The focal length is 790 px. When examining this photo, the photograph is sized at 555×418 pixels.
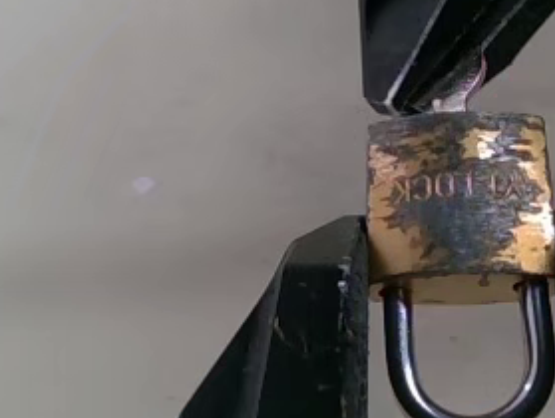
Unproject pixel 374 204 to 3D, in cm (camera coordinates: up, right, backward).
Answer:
(0.1, 1.3, -10.6)

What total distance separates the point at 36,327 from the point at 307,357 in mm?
125

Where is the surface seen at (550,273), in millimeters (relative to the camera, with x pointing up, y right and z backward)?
(-8, 35, -97)

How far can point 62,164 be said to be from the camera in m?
0.21

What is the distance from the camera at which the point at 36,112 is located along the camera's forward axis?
8.67 inches

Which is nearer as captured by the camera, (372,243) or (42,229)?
(372,243)

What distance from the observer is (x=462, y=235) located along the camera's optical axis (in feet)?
0.33

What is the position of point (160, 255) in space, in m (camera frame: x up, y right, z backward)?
(-0.011, -0.026, -0.188)

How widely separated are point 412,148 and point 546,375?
1.36 inches

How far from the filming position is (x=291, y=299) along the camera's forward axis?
0.253 ft

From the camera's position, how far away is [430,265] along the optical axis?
0.10m

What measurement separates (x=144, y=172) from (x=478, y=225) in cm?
11.9

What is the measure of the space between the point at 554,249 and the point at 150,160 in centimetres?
12.7

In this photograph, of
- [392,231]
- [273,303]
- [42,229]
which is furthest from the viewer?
[42,229]

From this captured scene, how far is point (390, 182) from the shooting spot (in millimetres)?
106

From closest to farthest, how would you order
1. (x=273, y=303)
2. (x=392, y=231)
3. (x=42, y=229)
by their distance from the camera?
(x=273, y=303), (x=392, y=231), (x=42, y=229)

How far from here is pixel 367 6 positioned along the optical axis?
120 mm

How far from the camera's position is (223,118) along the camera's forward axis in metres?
0.21

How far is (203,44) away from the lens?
0.735 ft

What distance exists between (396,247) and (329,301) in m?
0.03

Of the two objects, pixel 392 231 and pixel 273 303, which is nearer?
pixel 273 303
